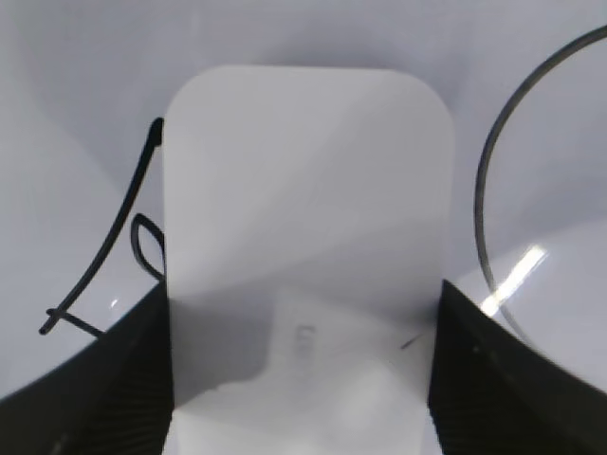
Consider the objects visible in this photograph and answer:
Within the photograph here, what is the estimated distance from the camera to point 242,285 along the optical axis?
103 millimetres

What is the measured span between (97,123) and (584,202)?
0.477ft

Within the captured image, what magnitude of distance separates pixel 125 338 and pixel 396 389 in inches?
2.44

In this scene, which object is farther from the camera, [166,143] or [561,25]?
[561,25]

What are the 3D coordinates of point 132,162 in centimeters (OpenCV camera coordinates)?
(-5.1, -1.4, 13.6)

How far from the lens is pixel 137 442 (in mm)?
83

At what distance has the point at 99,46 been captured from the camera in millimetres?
125

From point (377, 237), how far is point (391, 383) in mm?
35

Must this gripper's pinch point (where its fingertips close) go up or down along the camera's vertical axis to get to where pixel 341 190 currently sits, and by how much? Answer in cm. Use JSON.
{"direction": "up", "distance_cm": 3.0}

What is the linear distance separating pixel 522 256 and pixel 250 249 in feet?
0.306

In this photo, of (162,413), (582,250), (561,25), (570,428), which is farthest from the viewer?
(582,250)

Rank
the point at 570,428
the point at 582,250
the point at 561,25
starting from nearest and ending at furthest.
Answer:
the point at 570,428 < the point at 561,25 < the point at 582,250

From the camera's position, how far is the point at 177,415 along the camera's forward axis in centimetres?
11.1

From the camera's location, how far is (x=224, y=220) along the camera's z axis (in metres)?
0.101

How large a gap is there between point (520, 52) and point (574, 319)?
9.1cm

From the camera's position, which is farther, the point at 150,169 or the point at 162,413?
the point at 150,169

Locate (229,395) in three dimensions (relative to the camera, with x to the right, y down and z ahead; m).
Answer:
(-0.018, 0.043, 0.109)

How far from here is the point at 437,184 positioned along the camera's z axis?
101 mm

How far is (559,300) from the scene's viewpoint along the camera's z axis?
15.5 cm

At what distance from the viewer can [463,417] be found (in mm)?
91

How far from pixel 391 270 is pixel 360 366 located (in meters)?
0.024

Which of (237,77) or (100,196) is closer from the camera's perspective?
(237,77)

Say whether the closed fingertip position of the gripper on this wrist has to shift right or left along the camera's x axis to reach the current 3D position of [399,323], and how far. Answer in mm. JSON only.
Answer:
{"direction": "right", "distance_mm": 22}

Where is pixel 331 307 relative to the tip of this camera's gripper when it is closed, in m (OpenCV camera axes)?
(0.007, -0.004, -0.017)

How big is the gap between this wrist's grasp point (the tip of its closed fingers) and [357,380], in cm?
2.3

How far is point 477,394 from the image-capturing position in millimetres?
84

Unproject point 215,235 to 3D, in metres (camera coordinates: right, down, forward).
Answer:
(-0.020, 0.006, 0.102)
